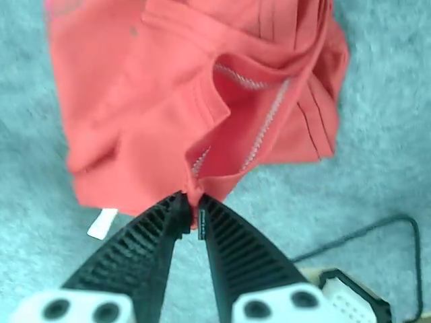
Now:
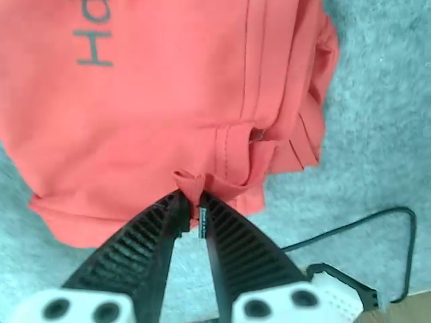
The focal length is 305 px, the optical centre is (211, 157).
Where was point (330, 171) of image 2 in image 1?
[343, 168]
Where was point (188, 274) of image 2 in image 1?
[203, 269]
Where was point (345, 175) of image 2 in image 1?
[356, 173]
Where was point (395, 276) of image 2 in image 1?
[408, 290]
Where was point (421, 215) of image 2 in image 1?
[430, 221]
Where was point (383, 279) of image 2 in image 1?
[396, 292]
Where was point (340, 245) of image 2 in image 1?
[353, 249]
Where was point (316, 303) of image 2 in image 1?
on the gripper
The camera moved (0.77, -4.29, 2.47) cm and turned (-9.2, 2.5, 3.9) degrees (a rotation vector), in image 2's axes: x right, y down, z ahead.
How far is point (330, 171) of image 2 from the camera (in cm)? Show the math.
Match in image 1: (343, 168)
Lens distortion: small
With the camera's turn undone = (343, 168) rotated by (9.2, -2.5, -3.9) degrees = (327, 111)
Shift in y = 111 - 171 = -60 px
Pixels from centre = 111 - 157 = -46 px
Depth = (focal length * move down - pixels from centre * move ahead) / shift = (305 * (-4.29) - (-46) * 2.47) / (-60) = (-1308.45 - (-113.62)) / (-60) = -1194.83 / (-60) = 19.9 cm
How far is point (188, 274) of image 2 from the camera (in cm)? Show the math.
Match in image 1: (203, 269)
Lens distortion: small
With the camera's turn undone = (203, 269) rotated by (9.2, -2.5, -3.9) degrees = (196, 217)
Shift in y = 217 - 274 = -57 px
Pixels from centre = 217 - 157 = 60 px
Depth = (focal length * move down - pixels from centre * move ahead) / shift = (305 * (-4.29) - 60 * 2.47) / (-57) = (-1308.45 - 148.2) / (-57) = -1456.65 / (-57) = 25.6 cm
